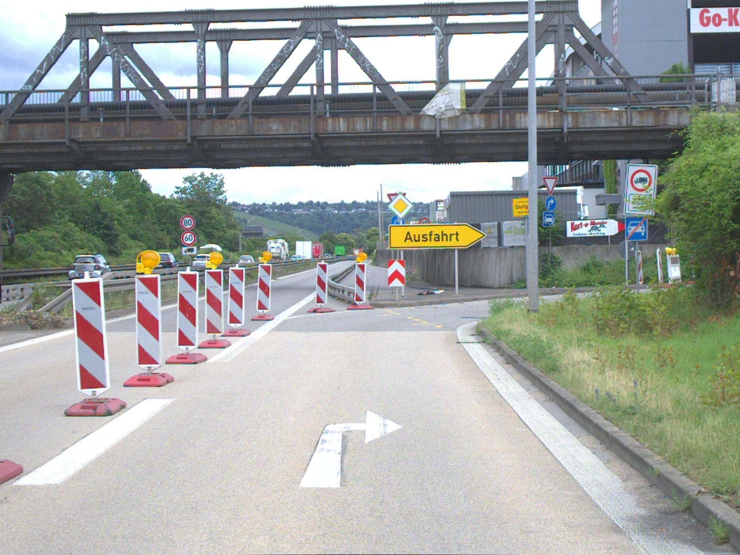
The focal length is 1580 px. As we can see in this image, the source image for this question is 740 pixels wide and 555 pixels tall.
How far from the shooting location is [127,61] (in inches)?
2842

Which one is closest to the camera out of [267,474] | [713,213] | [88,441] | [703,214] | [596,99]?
[267,474]

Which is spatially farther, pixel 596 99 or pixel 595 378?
pixel 596 99

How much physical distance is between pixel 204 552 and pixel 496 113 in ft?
182

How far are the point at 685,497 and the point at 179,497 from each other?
3110 millimetres

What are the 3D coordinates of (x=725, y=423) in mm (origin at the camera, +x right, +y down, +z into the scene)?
(2665, 1087, 11887)

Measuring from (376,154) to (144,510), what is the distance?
2230 inches

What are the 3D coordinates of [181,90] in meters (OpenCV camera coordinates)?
(-8.55, -8.43, 72.02)

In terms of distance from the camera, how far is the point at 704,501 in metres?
9.26

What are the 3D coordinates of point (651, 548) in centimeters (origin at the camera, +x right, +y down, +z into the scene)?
(149, 142, 837)

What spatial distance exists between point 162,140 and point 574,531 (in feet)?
190

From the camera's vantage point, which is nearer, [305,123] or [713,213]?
[713,213]

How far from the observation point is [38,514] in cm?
929

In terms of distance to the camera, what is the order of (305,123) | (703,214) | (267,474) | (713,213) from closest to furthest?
(267,474), (713,213), (703,214), (305,123)

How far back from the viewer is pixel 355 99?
68.5m

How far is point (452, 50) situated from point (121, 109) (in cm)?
1529

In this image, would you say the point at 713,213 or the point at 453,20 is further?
the point at 453,20

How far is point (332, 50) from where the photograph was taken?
216 ft

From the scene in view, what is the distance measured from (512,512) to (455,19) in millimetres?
57182

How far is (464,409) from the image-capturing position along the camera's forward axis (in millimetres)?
15761

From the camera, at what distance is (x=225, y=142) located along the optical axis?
65338mm

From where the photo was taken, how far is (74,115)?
231 feet

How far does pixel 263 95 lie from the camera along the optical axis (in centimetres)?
6620
